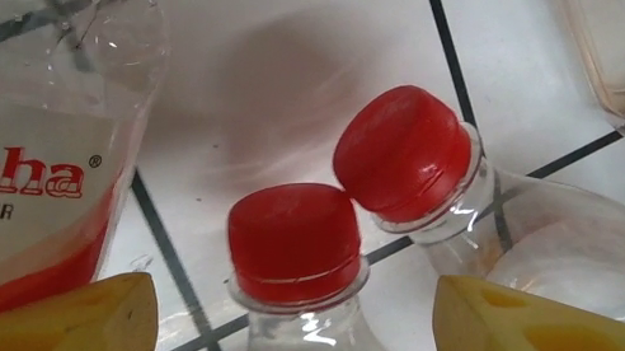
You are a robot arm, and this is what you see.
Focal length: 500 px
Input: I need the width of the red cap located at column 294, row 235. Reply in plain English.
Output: Width-wise, the red cap located at column 294, row 235 comes in at 28mm.
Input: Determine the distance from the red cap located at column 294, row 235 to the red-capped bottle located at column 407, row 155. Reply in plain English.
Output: The red cap located at column 294, row 235 and the red-capped bottle located at column 407, row 155 are 29mm apart.
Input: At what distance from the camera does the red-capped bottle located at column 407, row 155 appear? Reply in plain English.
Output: In this image, the depth of the red-capped bottle located at column 407, row 155 is roughly 105mm.
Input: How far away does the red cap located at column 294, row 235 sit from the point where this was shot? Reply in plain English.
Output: The red cap located at column 294, row 235 appears at a camera distance of 103mm.
